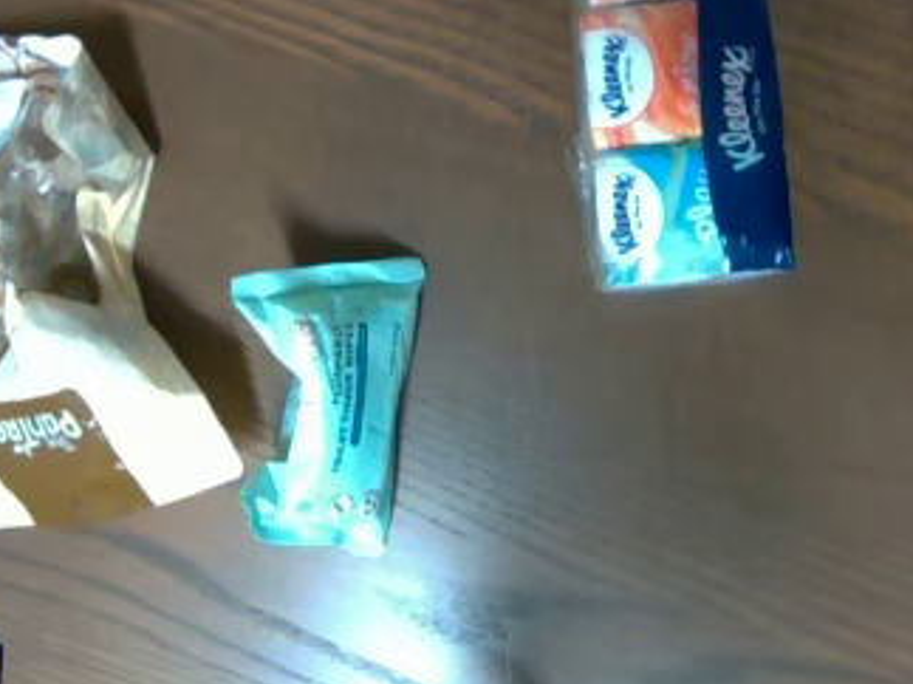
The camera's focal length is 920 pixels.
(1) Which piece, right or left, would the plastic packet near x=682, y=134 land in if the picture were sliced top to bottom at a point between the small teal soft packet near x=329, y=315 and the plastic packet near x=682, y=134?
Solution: right
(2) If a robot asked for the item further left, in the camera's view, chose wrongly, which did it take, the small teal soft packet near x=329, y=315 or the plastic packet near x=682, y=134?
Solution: the plastic packet
